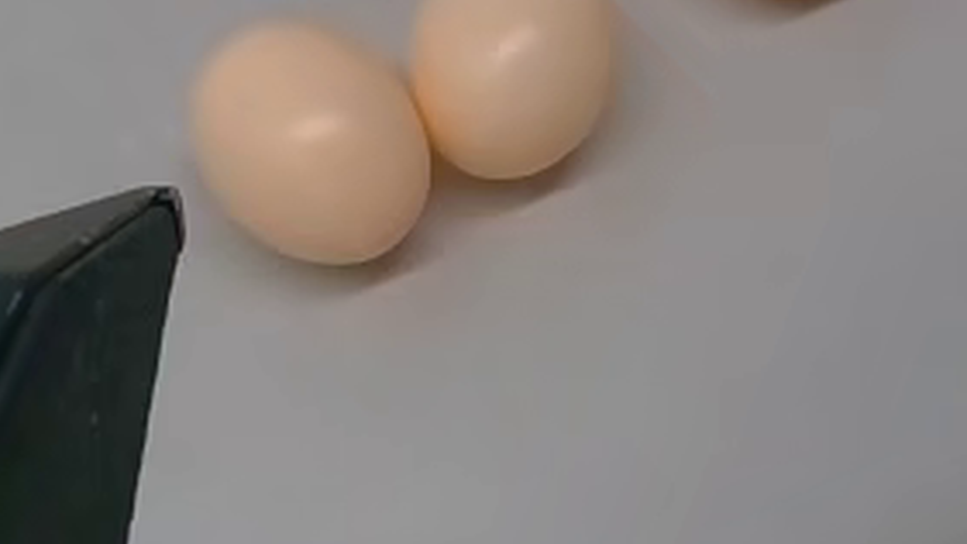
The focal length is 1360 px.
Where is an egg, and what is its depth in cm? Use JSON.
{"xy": [311, 146], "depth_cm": 22.4}
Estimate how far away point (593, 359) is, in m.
0.231
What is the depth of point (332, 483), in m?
0.218
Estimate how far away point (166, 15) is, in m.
0.281
